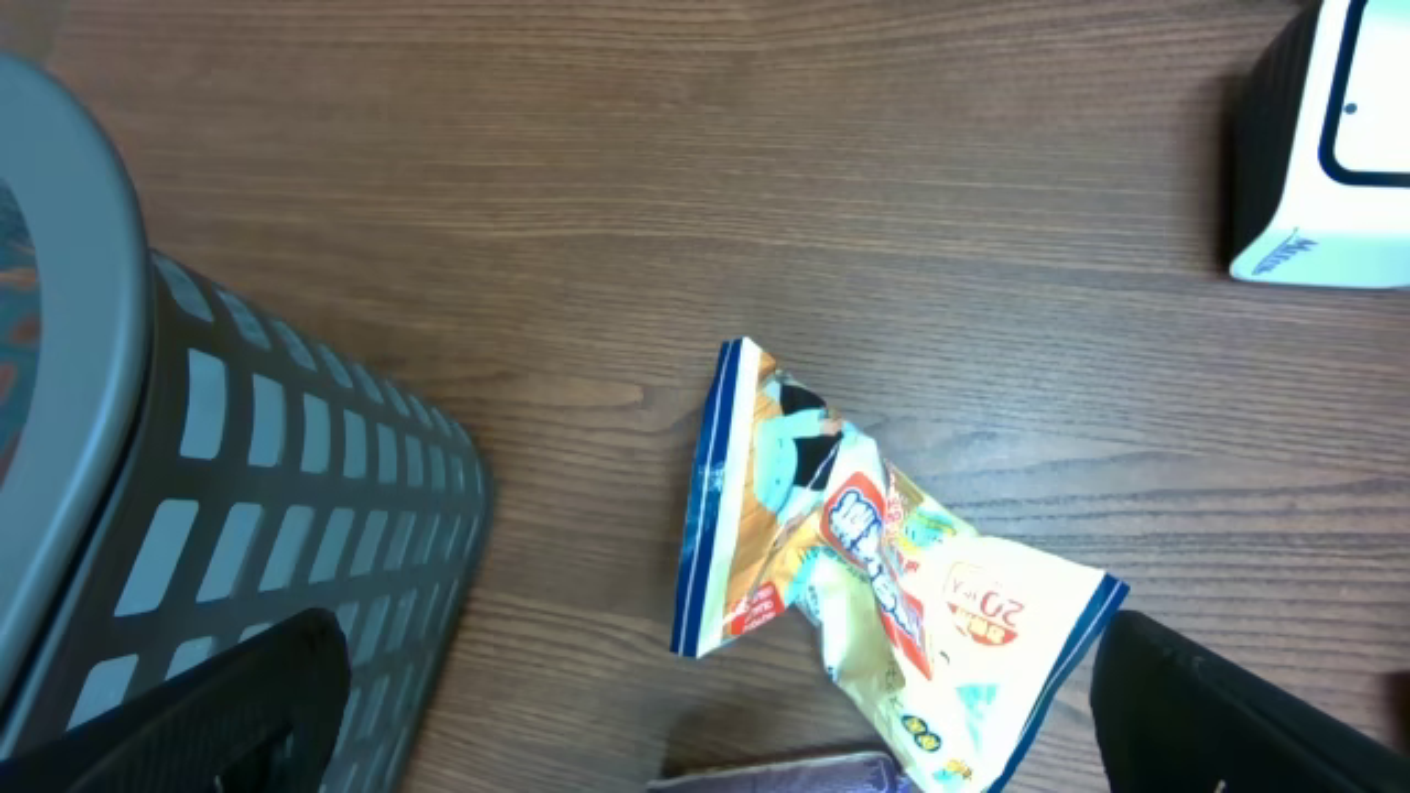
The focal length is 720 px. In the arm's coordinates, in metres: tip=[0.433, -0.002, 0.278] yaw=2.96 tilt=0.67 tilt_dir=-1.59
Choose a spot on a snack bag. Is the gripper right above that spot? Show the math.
Snack bag: pixel (961, 617)
Spot straight below the gripper: (768, 581)
Gap right in the picture ≈ 0.084 m
Gap up in the picture ≈ -0.016 m
Picture right, in the arm's axes = (cos(yaw), sin(yaw)) = (cos(2.96), sin(2.96)) = (-0.984, 0.181)
Picture up, in the arm's axes = (-sin(yaw), cos(yaw)) = (-0.181, -0.984)
Move = gap right × picture right + gap up × picture up = 0.084 × (-0.984, 0.181) + (-0.016) × (-0.181, -0.984) = (-0.080, 0.031) m
New position = tip + move = (0.433, -0.002) + (-0.080, 0.031) = (0.353, 0.029) m
Length of the move = √((-0.080)² + 0.031²) = 0.086 m
Lined up (within 0.02 m)? 0.086 ≥ 0.02, so no
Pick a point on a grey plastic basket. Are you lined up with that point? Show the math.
Grey plastic basket: pixel (243, 485)
Spot straight below the gripper: (768, 581)
Gap right in the picture ≈ -0.129 m
Gap up in the picture ≈ 0.028 m
Picture right, in the arm's axes = (cos(yaw), sin(yaw)) = (cos(2.96), sin(2.96)) = (-0.984, 0.181)
Picture up, in the arm's axes = (-sin(yaw), cos(yaw)) = (-0.181, -0.984)
Move = gap right × picture right + gap up × picture up = -0.129 × (-0.984, 0.181) + 0.028 × (-0.181, -0.984) = (0.122, -0.051) m
New position = tip + move = (0.433, -0.002) + (0.122, -0.051) = (0.555, -0.053) m
Length of the move = √(0.122² + (-0.051)²) = 0.132 m
Lined up (within 0.02 m)? 0.132 ≥ 0.02, so no
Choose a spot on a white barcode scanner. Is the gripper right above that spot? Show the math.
White barcode scanner: pixel (1325, 111)
Spot straight below the gripper: (768, 581)
Gap right in the picture ≈ 0.235 m
Gap up in the picture ≈ 0.195 m
Picture right, in the arm's axes = (cos(yaw), sin(yaw)) = (cos(2.96), sin(2.96)) = (-0.984, 0.181)
Picture up, in the arm's axes = (-sin(yaw), cos(yaw)) = (-0.181, -0.984)
Move = gap right × picture right + gap up × picture up = 0.235 × (-0.984, 0.181) + 0.195 × (-0.181, -0.984) = (-0.267, -0.149) m
New position = tip + move = (0.433, -0.002) + (-0.267, -0.149) = (0.166, -0.151) m
Length of the move = √((-0.267)² + (-0.149)²) = 0.306 m
Lined up (within 0.02 m)? 0.306 ≥ 0.02, so no
